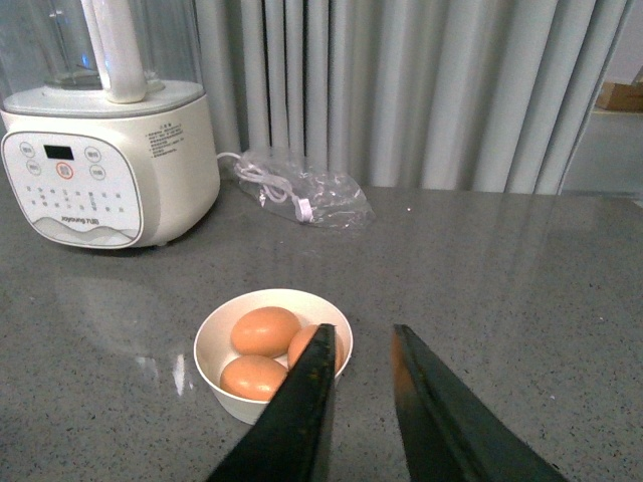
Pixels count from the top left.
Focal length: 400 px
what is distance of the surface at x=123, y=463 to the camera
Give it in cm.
I'd say 26.5 centimetres.
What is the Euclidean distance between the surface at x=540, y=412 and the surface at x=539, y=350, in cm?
Roughly 7.0 centimetres in a straight line.
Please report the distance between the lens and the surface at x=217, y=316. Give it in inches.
12.8 inches, roughly.
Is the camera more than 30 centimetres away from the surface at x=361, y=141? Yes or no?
yes
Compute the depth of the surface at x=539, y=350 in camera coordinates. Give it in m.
0.358 metres from the camera.
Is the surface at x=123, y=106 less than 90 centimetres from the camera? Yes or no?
yes
